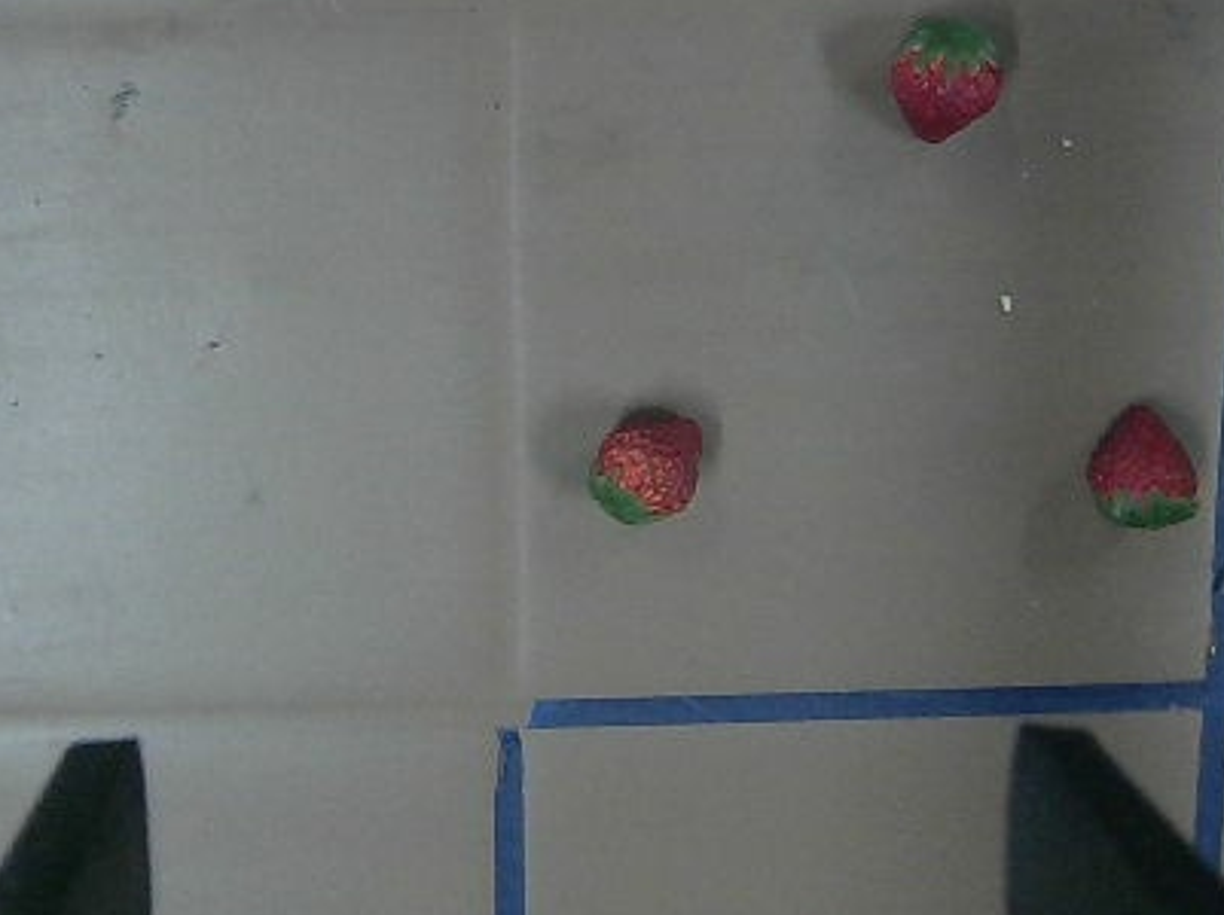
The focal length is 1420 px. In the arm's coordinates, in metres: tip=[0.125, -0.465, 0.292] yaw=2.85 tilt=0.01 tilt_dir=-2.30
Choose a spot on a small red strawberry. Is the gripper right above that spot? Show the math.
Small red strawberry: pixel (651, 455)
Going straight down, the gripper lands at: (506, 365)
Gap right in the image ≈ 0.041 m
Gap up in the image ≈ -0.023 m
Image right, in the arm's axes = (cos(yaw), sin(yaw)) = (cos(2.85), sin(2.85)) = (-0.958, 0.287)
Image up, in the arm's axes = (-sin(yaw), cos(yaw)) = (-0.287, -0.958)
Move = gap right × image right + gap up × image up = 0.041 × (-0.958, 0.287) + (-0.023) × (-0.287, -0.958) = (-0.033, 0.034) m
Goal = tip + move = (0.125, -0.465) + (-0.033, 0.034) = (0.092, -0.431) m
Distance to move = √((-0.033)² + 0.034²) = 0.047 m
Lined up (within 0.02 m)? 0.047 ≥ 0.02, so no
